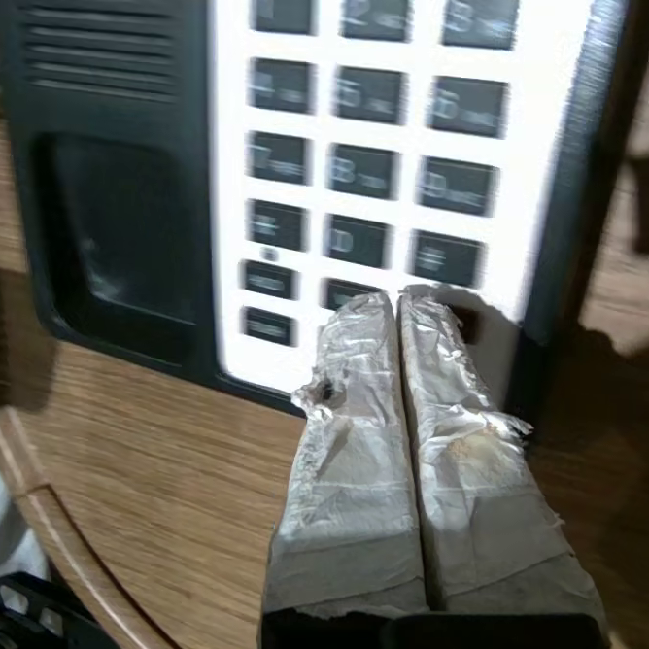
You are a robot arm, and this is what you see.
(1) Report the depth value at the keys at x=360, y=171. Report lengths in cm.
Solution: 13 cm
